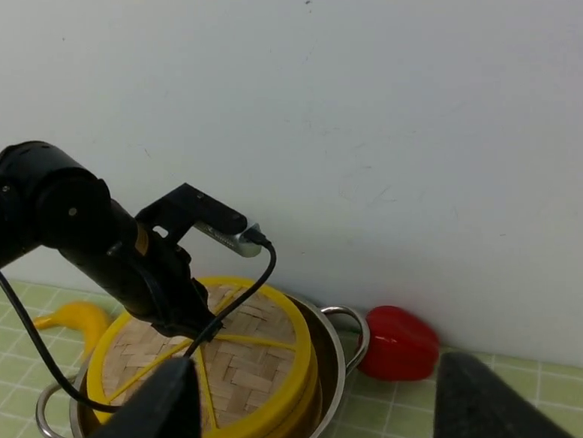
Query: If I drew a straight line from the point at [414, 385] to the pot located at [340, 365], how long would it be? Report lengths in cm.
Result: 10.8 cm
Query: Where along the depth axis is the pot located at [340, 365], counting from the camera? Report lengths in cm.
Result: 68.0 cm
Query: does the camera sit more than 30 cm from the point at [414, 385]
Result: yes
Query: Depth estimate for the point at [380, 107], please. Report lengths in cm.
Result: 62.6 cm
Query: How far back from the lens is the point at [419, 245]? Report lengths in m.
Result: 0.706 m
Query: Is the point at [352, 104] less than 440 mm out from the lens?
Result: no
